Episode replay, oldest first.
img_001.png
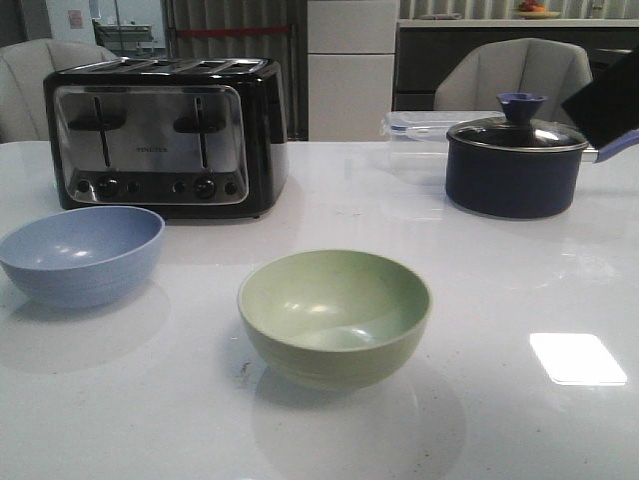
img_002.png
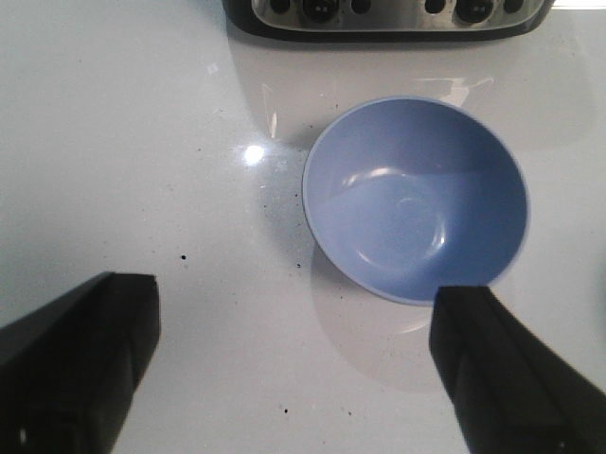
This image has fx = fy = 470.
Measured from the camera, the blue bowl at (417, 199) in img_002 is 328 millimeters away.
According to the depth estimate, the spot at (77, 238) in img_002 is 318 millimeters from the camera.
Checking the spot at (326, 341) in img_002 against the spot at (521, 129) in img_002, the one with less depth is the spot at (326, 341) in img_002.
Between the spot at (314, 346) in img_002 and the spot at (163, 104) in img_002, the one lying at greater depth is the spot at (163, 104) in img_002.
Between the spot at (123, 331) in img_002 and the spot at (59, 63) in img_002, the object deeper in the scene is the spot at (59, 63) in img_002.
